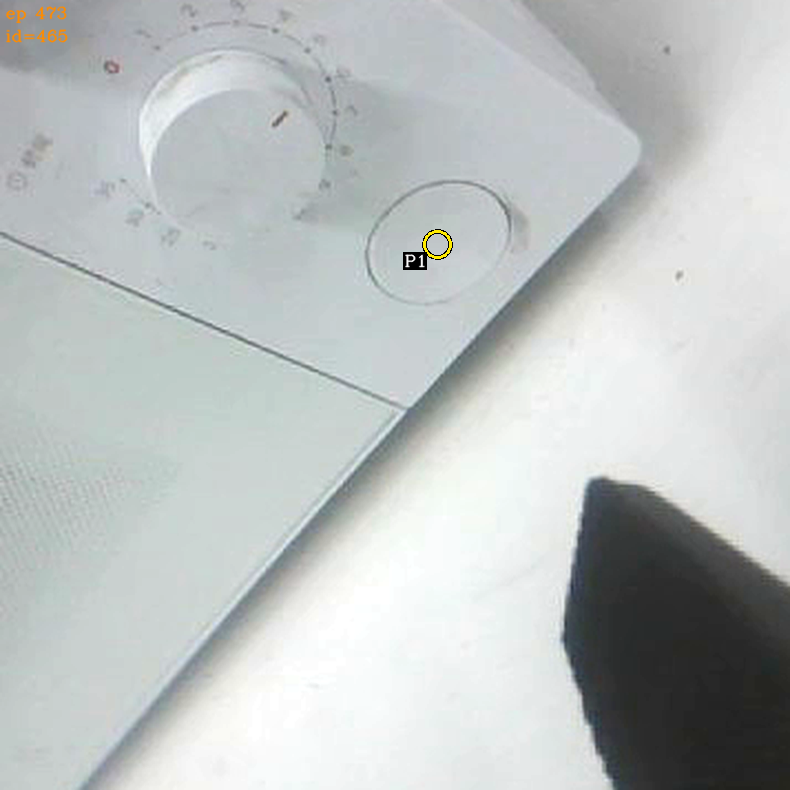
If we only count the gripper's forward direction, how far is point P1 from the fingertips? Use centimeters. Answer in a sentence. I'd say 14.7 centimeters.
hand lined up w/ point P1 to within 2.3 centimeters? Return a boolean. False
